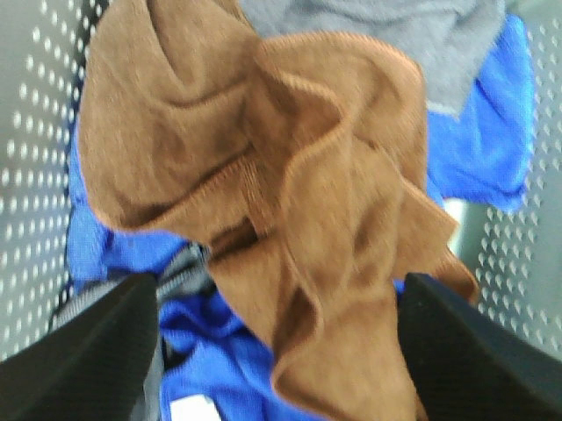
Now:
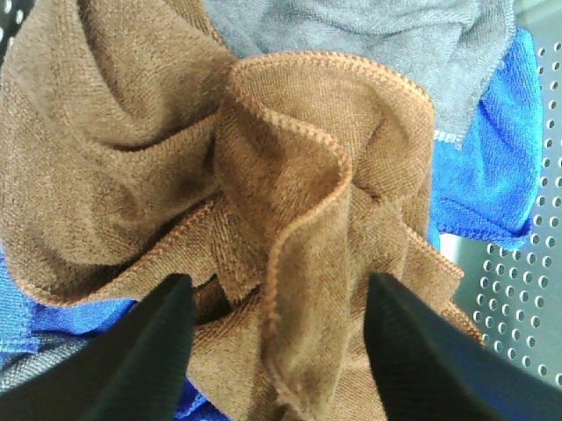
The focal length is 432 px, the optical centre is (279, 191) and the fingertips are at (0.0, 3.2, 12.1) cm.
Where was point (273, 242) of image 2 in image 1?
[287, 166]
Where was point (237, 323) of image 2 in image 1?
[263, 249]
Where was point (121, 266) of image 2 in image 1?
[173, 202]
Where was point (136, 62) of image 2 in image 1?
[186, 42]
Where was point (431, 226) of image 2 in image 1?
[435, 191]
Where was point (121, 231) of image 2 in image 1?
[173, 173]
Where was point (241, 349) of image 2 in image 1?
[266, 272]
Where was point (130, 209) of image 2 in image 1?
[181, 155]
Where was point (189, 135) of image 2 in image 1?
[225, 97]
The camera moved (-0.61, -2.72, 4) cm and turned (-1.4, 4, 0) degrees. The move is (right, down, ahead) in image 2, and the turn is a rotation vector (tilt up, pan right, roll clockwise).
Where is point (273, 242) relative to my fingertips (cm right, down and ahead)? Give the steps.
Match in image 1: (287, 166)
Lens distortion: small
Corrected for the turn = (287, 166) rotated by (1.4, -4, 0) degrees = (257, 155)
Shift in y = 155 - 242 = -87 px
Pixels from centre = 155 - 191 = -36 px
Depth = (focal length · move down - pixels from centre · move ahead) / shift = (432 · (-2.72) - (-36) · 4) / (-87) = (-1175.04 - (-144)) / (-87) = -1031.04 / (-87) = 11.9 cm
Right of the camera = (x - centre x) · depth / focal length = (273 - 279) · 11.9 / 432 = -0.2 cm
Down from the camera = (y - centre y) · depth / focal length = (242 - 191) · 11.9 / 432 = 1.4 cm
Offset = (right, down, depth) - fingertips = (-0.2, 1.4, 11.9) - (0.0, 3.2, 12.1) = (-0.2, -1.8, -0.2) cm
Would closing now pinch that exact spot? maybe
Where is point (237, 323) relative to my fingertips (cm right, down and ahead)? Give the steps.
Match in image 1: (263, 249)
Lens distortion: small
Corrected for the turn = (263, 249) rotated by (1.4, -4, 0) degrees = (233, 239)
Shift in y = 239 - 323 = -84 px
Pixels from centre = 239 - 191 = 48 px
Depth = (focal length · move down - pixels from centre · move ahead) / shift = (432 · (-2.72) - 48 · 4) / (-84) = (-1175.04 - 192) / (-84) = -1367.04 / (-84) = 16.3 cm
Right of the camera = (x - centre x) · depth / focal length = (237 - 279) · 16.3 / 432 = -1.6 cm
Down from the camera = (y - centre y) · depth / focal length = (323 - 191) · 16.3 / 432 = 5.0 cm
Offset = (right, down, depth) - fingertips = (-1.6, 5.0, 16.3) - (0.0, 3.2, 12.1) = (-1.6, 1.8, 4.2) cm
Would closing now pinch that exact spot? no
